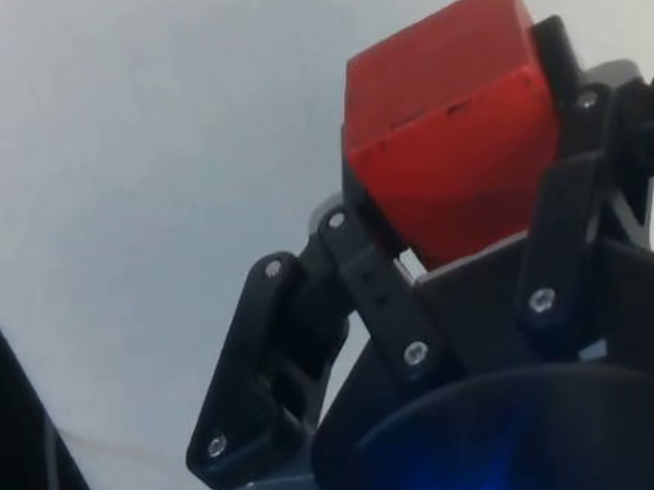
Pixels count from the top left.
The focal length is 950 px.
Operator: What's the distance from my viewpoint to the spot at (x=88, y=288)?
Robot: 22.0in
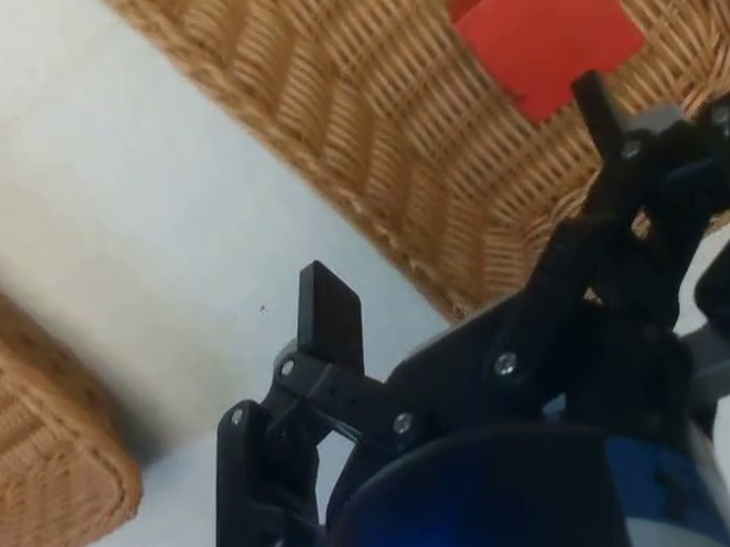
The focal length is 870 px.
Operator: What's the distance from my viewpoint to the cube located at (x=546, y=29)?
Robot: 12.5in
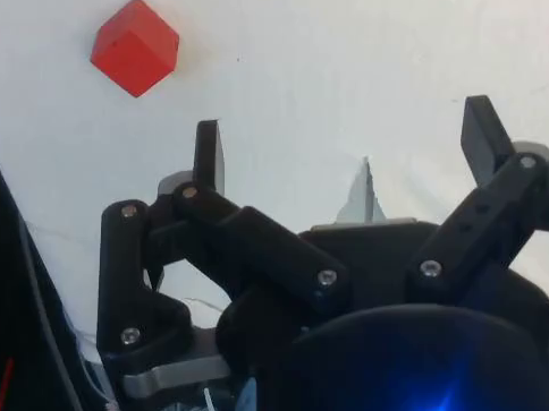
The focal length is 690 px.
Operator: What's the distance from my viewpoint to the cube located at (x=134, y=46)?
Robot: 21.4in
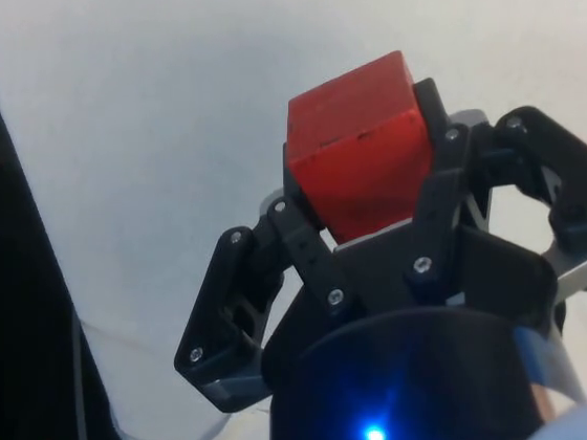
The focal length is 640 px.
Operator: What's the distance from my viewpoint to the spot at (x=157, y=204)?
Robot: 19.0in
